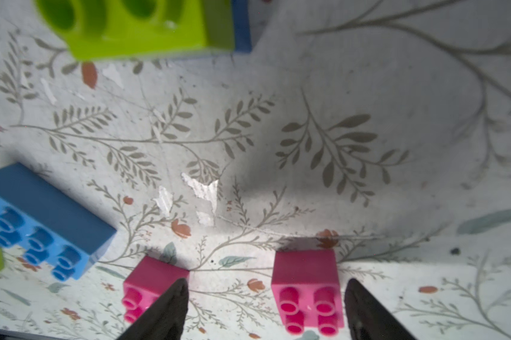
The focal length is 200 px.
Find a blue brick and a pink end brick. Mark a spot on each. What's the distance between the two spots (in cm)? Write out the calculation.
Blue brick: pixel (40, 220), depth ≈ 10.5 cm
Pink end brick: pixel (306, 291), depth ≈ 9.3 cm
Difference across the image ≈ 14.1 cm
Depth difference = 10.5 - 9.3 = 1.2 cm
Straight-line distance = √(difference across the image² + depth difference²) = √(14.1² + 1.2²) = 14.2 cm
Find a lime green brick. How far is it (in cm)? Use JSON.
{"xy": [105, 29], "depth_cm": 4.0}
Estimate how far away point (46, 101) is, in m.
0.093
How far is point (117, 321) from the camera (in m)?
0.181
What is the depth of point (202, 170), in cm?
9.6
